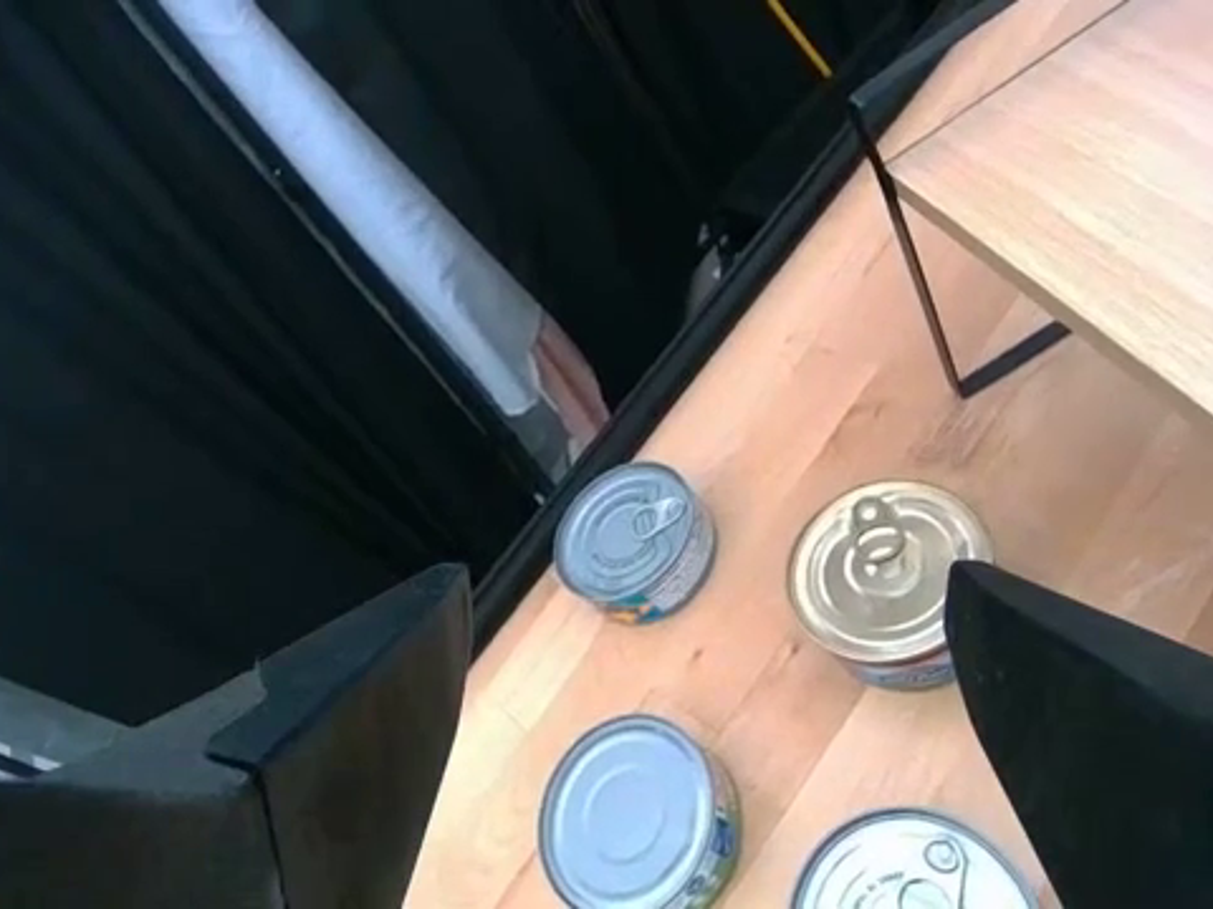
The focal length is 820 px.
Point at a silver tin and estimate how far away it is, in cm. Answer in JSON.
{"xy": [903, 857], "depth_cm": 29.5}
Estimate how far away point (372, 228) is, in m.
1.206
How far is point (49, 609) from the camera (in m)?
1.134
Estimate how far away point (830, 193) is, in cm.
57.5
